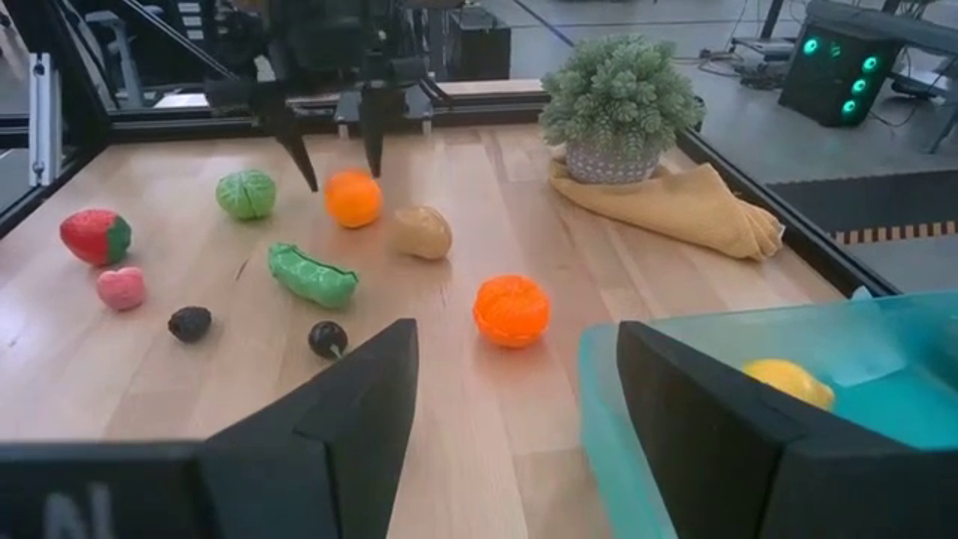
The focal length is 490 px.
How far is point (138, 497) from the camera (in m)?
0.034
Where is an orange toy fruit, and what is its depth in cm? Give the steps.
Position in the image: (511, 307)
Edges: (473, 312), (548, 312)
Size in pixels = 548 - 473 = 75 px
Actual size: about 5.0 cm
Depth = focal length * actual size / size in pixels = 490 * 5.0 / 75 = 32.7 cm
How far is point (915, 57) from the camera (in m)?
2.922
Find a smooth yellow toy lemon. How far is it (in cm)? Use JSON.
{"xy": [780, 373], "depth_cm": 26.6}
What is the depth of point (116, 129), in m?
0.601
